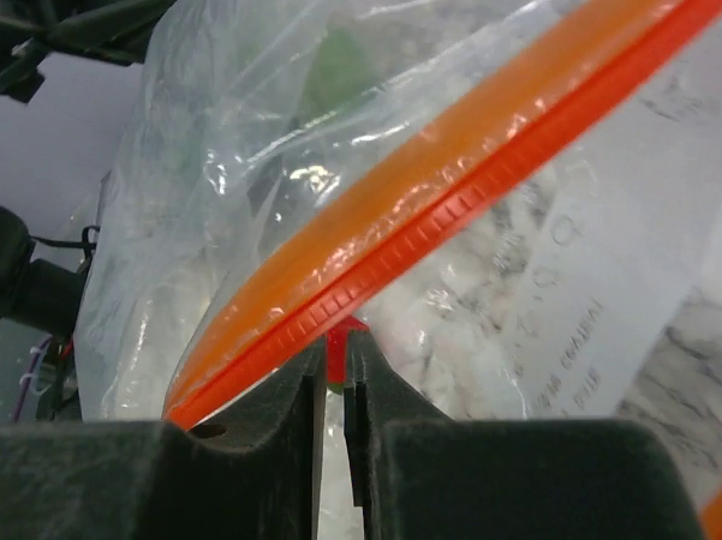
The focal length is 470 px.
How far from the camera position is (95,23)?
0.697 feet

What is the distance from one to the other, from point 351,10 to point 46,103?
490 mm

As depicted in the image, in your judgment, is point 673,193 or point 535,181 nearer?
point 673,193

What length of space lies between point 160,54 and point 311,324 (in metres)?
0.201

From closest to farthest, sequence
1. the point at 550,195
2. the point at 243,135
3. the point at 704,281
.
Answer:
the point at 704,281
the point at 550,195
the point at 243,135

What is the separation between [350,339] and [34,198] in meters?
0.720

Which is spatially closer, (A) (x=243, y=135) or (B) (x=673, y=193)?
(B) (x=673, y=193)

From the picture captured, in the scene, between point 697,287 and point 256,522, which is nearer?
point 256,522

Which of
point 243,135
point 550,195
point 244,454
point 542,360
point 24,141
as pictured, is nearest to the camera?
point 244,454

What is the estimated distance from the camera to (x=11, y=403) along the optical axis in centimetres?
49.8

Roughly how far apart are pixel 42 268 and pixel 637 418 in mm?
472

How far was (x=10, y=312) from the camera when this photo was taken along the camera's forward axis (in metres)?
0.405

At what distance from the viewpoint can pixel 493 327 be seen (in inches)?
7.46

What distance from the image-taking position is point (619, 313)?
0.531 feet

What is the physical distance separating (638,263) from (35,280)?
1.512ft

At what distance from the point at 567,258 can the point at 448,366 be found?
0.063 meters

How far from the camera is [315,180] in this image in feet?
0.934

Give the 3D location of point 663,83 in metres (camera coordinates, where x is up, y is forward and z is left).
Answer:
(0.076, 0.192, -0.123)

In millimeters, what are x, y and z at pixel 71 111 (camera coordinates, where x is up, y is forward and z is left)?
(206, 609, 376)

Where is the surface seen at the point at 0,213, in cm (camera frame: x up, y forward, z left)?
(4.9, 40.1, 30.9)

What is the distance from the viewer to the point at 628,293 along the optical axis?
0.163 metres

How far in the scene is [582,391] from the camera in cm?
15.8

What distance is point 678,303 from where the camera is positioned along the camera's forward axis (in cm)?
15.2
